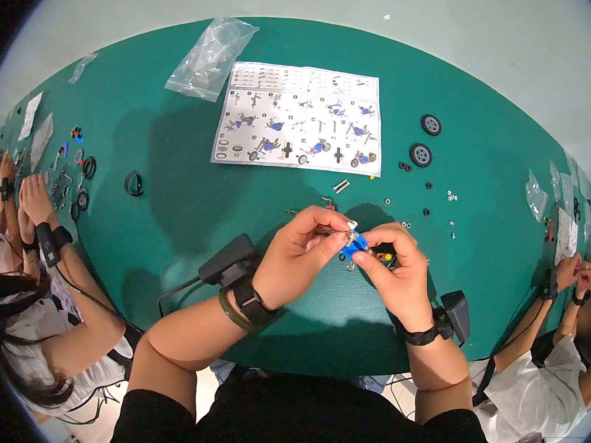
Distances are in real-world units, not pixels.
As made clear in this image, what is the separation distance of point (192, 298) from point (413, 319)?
291mm

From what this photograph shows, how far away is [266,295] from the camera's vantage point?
217 mm

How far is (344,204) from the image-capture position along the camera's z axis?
0.292m

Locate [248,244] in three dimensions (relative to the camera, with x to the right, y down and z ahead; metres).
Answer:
(-0.051, 0.025, 0.245)

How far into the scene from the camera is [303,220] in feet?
0.733

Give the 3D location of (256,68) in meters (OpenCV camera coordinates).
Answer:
(-0.065, -0.231, 0.285)

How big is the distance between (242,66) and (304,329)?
40.0cm

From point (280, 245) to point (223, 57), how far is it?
12.22 inches

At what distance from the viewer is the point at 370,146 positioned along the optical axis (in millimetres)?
293

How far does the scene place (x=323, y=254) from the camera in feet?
0.740

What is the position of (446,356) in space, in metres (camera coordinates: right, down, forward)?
(0.209, 0.196, 0.228)

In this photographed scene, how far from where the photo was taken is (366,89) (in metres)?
0.295

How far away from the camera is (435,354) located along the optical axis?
22.8 centimetres

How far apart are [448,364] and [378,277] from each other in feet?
0.647

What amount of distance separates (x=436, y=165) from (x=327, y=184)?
17.5 centimetres

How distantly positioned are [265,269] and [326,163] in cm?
15.6

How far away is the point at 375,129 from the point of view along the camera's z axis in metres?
0.294

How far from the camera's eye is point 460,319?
0.658 feet
